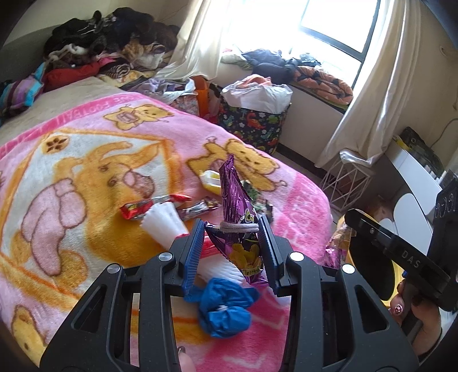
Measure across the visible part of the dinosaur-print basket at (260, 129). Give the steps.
Physical span ≈ 49.6 cm
Edges: (217, 120), (281, 130)
Span in the image = √((281 - 217)² + (130 - 120)²) = 65 px
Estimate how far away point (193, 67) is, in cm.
138.4
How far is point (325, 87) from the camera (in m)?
1.151
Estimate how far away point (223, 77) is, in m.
1.540
